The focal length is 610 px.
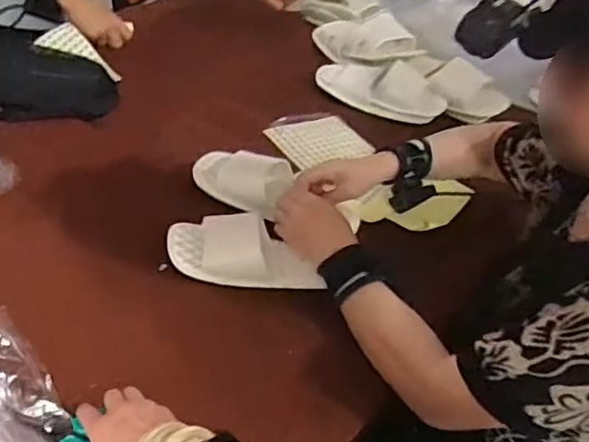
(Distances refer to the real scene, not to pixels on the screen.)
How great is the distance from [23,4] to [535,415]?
1122mm

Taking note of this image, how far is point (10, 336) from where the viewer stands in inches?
22.72

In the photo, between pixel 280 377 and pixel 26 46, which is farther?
pixel 26 46

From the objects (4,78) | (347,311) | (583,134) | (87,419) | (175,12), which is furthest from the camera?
(175,12)

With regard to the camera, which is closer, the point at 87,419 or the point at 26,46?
the point at 87,419

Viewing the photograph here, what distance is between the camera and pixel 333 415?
66.3 centimetres

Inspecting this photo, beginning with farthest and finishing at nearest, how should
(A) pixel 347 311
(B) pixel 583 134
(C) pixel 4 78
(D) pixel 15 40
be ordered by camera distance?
(D) pixel 15 40, (C) pixel 4 78, (A) pixel 347 311, (B) pixel 583 134

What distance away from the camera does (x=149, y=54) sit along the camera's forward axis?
1230 millimetres

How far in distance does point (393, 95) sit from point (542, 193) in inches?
15.05

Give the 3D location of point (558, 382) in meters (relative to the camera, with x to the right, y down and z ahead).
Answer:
(0.239, 0.152, 0.599)

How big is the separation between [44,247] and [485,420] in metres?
0.553

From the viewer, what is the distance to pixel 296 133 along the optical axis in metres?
1.104

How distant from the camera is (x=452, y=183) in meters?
0.982

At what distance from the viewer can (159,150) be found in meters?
1.130

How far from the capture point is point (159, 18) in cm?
130.1

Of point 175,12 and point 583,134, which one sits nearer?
point 583,134

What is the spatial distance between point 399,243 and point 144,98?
0.577 meters

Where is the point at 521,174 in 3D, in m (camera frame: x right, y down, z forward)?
(0.310, -0.061, 0.926)

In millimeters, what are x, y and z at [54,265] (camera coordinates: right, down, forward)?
(-302, 56, 729)

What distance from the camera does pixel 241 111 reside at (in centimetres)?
119.8

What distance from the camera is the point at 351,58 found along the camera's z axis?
51.94 inches

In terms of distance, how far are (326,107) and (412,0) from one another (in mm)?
831

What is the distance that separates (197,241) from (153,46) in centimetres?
60.6
